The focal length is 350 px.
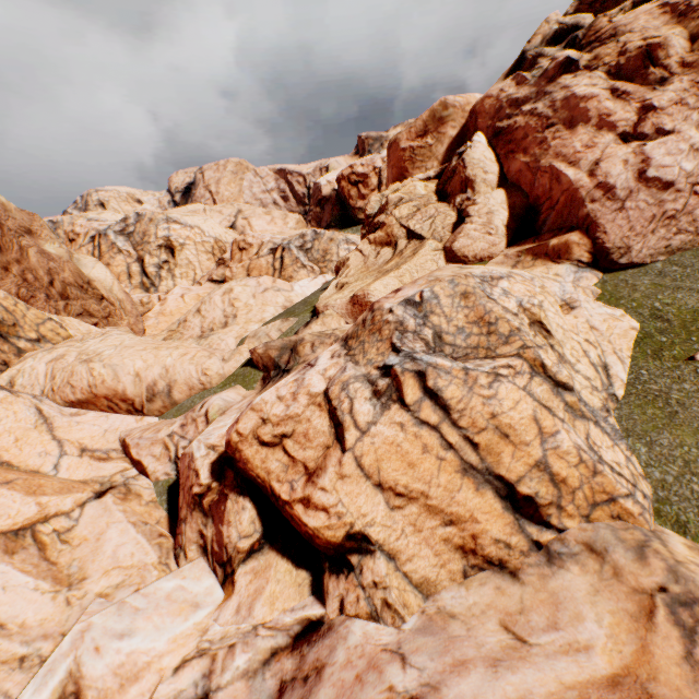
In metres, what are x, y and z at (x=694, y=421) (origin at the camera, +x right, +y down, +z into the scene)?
(5.20, 1.08, 5.27)

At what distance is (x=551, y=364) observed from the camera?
5168 millimetres

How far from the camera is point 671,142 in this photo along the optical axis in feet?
24.2

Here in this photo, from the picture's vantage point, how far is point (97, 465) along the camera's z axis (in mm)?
8719

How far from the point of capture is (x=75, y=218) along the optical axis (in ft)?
165

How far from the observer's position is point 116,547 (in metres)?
6.28

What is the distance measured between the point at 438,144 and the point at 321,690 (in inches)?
610

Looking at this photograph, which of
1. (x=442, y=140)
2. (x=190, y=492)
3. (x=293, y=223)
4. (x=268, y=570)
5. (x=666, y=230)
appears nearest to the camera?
(x=268, y=570)

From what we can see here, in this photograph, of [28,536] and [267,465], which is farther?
[28,536]

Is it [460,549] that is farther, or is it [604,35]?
[604,35]

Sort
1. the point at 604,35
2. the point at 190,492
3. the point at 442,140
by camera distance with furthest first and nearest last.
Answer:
the point at 442,140, the point at 604,35, the point at 190,492

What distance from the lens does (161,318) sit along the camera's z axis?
30.3 meters

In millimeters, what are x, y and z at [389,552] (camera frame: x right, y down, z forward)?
(529, 2690, 4641)

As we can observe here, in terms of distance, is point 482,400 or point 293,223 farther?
point 293,223

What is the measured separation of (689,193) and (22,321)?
19.7 metres

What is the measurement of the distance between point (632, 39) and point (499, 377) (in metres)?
10.3

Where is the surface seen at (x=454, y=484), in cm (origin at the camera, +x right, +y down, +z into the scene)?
(143, 183, 475)

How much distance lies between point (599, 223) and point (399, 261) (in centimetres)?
483

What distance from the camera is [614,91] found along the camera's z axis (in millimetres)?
8469

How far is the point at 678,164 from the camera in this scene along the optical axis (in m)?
7.30

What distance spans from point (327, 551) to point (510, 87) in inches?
558

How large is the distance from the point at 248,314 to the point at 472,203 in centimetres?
833

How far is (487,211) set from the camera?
977 centimetres
